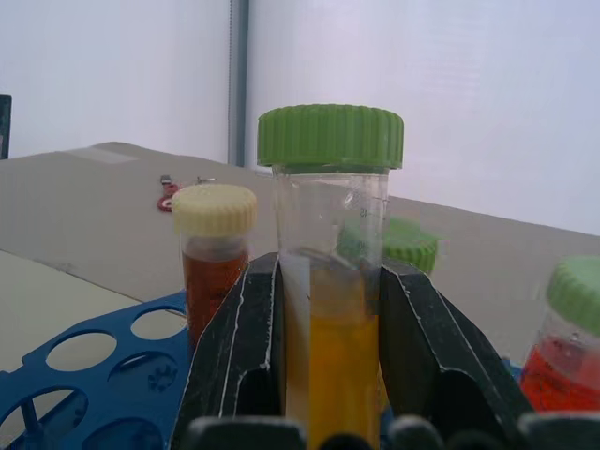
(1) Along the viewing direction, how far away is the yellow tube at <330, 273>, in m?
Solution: Somewhere near 0.078 metres.
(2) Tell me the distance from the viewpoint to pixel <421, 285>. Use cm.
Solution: I'd say 7.4 centimetres.
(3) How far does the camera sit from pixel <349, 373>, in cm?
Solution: Depth: 8.1 centimetres.
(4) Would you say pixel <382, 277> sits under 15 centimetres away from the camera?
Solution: Yep
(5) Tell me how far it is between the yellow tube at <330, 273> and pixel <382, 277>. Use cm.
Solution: Straight line: 1.5 centimetres.
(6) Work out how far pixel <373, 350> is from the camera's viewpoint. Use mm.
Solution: About 83 millimetres from the camera.
